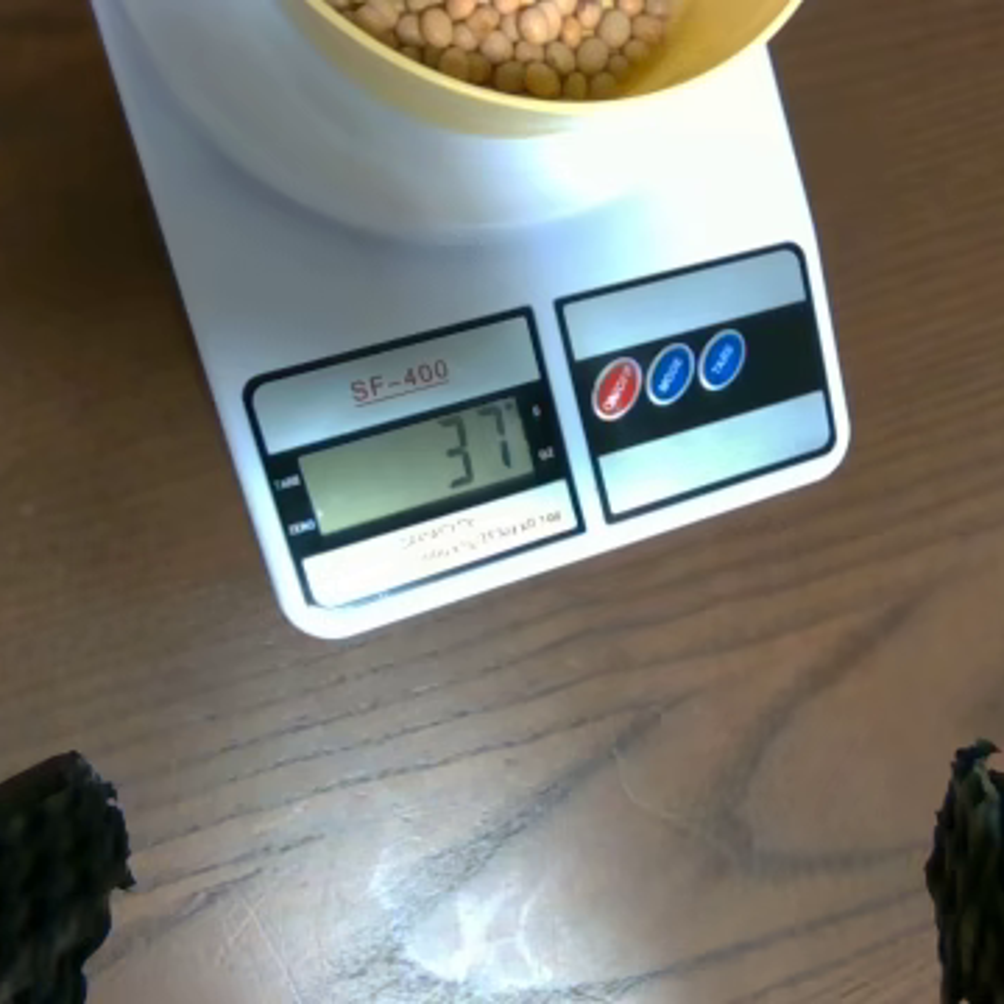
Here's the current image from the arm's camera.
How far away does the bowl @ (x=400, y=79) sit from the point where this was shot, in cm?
About 14.7 cm from the camera.
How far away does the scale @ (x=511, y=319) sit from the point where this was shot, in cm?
About 20.9 cm from the camera.
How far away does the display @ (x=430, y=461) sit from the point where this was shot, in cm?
About 20.8 cm from the camera.
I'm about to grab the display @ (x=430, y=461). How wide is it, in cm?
1.8 cm wide.
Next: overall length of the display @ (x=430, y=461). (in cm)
Estimated 5.0 cm.
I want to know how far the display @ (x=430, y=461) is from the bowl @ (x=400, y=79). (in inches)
Looks like 3.4 in.
